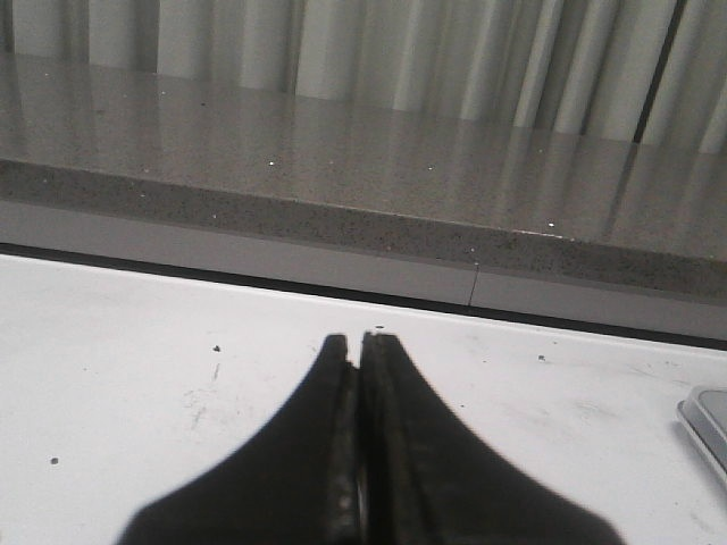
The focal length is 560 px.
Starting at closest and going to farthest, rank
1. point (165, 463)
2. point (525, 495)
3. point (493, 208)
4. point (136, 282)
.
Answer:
point (525, 495) < point (165, 463) < point (136, 282) < point (493, 208)

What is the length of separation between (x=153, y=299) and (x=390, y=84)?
745mm

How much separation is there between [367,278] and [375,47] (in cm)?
69.4

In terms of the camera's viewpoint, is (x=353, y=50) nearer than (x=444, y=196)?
No

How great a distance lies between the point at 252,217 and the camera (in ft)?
1.719

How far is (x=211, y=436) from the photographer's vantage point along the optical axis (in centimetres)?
35.9

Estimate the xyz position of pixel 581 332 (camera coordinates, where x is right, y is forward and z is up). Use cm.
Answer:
(21.4, 55.4, -8.4)

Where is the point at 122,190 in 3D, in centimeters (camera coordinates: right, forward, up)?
(-22.5, 52.0, 5.3)

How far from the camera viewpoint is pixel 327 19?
3.435ft

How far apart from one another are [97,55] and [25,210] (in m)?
0.694

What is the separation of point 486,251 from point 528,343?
0.307ft

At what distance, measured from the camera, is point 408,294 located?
21.92 inches

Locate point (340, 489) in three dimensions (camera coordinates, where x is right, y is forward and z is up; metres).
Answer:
(-0.003, 0.067, -0.029)

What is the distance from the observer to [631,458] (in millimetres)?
392

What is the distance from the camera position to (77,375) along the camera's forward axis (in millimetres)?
396

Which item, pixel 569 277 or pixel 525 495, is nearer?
pixel 525 495

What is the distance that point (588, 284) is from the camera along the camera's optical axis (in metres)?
0.540

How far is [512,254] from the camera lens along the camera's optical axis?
0.525 m

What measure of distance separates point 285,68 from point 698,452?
97.5cm

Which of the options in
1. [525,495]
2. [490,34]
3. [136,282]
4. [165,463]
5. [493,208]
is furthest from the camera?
[490,34]

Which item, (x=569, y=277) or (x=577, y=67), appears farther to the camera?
(x=577, y=67)

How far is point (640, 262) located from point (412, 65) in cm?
68.7

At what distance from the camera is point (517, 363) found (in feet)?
1.590
